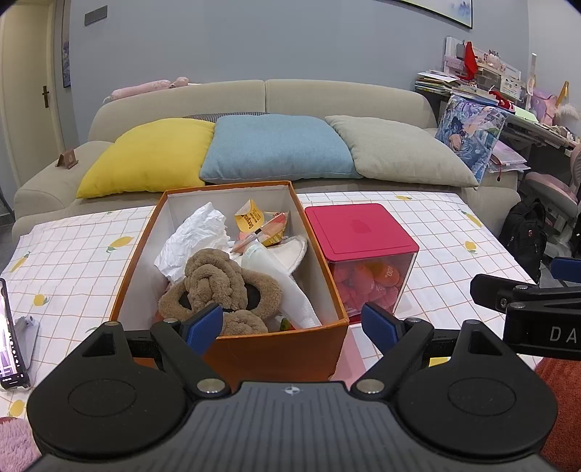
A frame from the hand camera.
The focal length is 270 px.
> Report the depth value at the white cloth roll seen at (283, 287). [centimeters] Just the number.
27.9
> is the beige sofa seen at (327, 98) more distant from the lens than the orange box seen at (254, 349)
yep
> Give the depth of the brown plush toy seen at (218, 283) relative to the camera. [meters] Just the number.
0.249
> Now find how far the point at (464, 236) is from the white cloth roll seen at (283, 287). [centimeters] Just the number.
47.8
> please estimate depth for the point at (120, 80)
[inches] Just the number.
44.2
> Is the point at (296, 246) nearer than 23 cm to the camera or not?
nope
